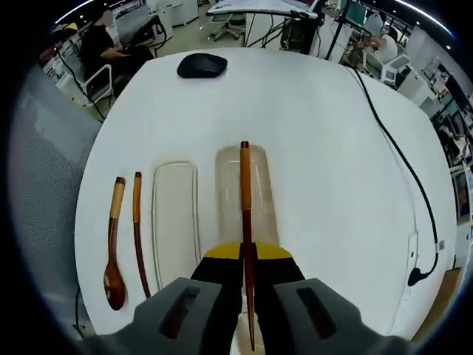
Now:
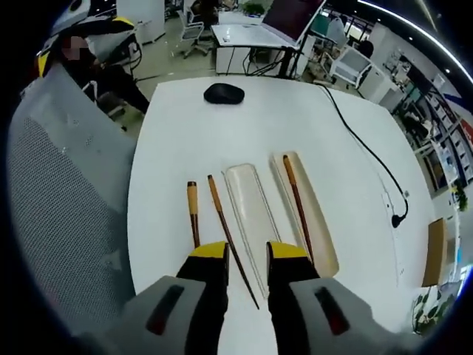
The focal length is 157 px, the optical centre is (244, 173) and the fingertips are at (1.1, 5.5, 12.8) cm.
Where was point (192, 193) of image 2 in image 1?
[117, 192]
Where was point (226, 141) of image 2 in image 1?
[177, 126]
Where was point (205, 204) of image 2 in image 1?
[126, 208]
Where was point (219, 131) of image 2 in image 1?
[175, 111]
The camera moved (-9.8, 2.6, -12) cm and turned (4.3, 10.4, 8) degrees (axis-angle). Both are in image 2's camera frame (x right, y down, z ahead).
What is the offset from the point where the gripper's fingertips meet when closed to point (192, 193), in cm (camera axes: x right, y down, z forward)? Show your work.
Same point in image 1: (117, 192)
Lens distortion: too large to triangulate
Estimated depth ≈ 23.8 cm
Right of the camera ≈ -8.2 cm
Down from the camera ≈ 3.2 cm
From the fingertips = (right, down, depth) - fingertips = (-8.2, 3.2, 23.8) - (1.1, 5.5, 12.8) = (-9.3, -2.3, 11.0) cm
If I closed now, would that point be between the fingertips? no
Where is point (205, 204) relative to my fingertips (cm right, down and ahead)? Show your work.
Same point in image 1: (126, 208)
Lens distortion: too large to triangulate
Estimated depth ≈ 23.7 cm
Right of the camera ≈ -6.1 cm
Down from the camera ≈ 4.9 cm
From the fingertips = (right, down, depth) - fingertips = (-6.1, 4.9, 23.7) - (1.1, 5.5, 12.8) = (-7.2, -0.6, 10.9) cm
If I closed now, would that point be between the fingertips? no
